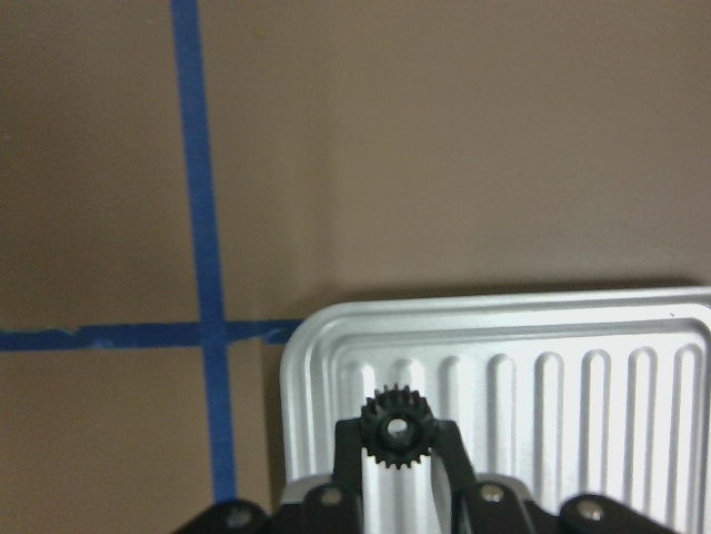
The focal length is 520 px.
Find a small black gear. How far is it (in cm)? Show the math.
Position in the image: (398, 427)
Edges: (383, 389), (410, 462)
Size in the image = sqrt((410 - 383)**2 + (462 - 389)**2) = 78 px
True size ~ 2.1 cm
Depth = focal length * true size / size in the image = 520 * 2.1 / 78 = 14.0 cm
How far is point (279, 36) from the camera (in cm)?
19.0
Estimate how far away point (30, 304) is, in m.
0.20
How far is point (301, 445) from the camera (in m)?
0.20
